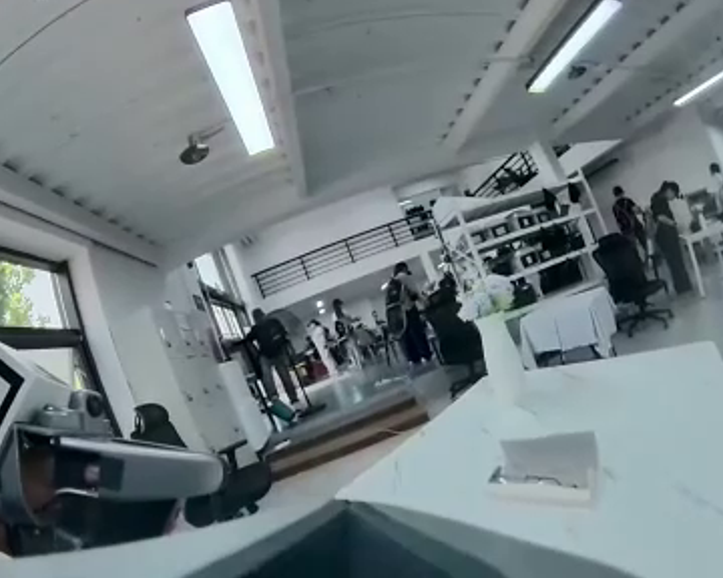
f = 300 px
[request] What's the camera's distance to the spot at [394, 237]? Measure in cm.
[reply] I'd estimate 483.0 centimeters.
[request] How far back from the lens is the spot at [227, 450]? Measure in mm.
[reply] Somewhere near 1774 millimeters.
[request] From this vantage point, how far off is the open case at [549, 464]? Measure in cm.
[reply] The open case at [549, 464] sits about 37.1 centimeters away.
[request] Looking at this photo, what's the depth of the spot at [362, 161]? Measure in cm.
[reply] Maybe 353.3 centimeters.
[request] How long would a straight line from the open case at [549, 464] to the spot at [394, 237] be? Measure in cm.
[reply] My estimate is 459.2 centimeters.
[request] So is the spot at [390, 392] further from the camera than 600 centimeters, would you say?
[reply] no
